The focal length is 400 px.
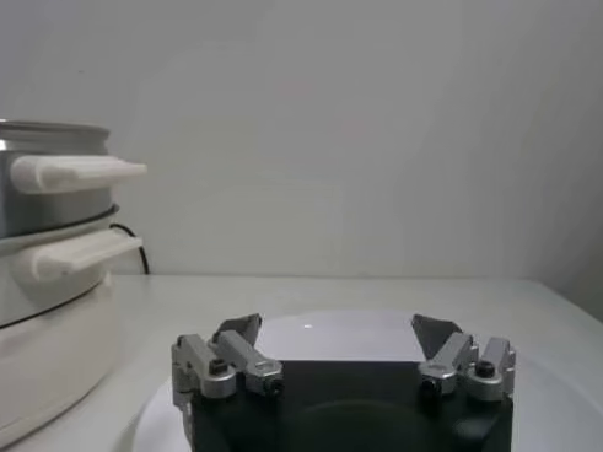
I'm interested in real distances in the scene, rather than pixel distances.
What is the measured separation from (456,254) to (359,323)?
26.9 cm

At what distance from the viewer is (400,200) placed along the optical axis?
608mm

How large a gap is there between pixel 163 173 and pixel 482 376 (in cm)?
58.5

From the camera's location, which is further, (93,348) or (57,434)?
(93,348)

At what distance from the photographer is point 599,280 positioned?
0.607m

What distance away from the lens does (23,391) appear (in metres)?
0.278

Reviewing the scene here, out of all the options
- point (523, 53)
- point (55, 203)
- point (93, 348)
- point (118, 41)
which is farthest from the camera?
point (118, 41)

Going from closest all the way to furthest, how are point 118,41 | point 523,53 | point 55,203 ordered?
point 55,203, point 523,53, point 118,41

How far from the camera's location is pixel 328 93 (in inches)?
23.08

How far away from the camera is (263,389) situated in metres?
0.141

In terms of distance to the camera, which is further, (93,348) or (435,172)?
(435,172)

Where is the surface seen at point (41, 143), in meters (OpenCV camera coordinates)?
(-0.173, -0.055, 0.274)

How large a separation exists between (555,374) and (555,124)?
396 millimetres

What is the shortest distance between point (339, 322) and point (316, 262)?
216 millimetres

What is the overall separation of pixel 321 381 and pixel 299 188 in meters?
0.483

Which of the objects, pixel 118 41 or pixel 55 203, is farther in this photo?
pixel 118 41

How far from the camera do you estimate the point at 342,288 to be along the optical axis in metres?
0.589

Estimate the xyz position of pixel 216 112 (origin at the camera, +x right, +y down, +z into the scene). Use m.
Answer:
(-0.128, -0.172, 0.617)

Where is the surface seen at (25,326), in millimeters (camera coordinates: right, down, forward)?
(-186, 67, 277)

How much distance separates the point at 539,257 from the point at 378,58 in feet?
1.281

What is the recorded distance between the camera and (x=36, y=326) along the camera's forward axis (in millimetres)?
282

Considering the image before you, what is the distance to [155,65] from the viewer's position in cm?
61.0

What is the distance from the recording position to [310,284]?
1.996 feet
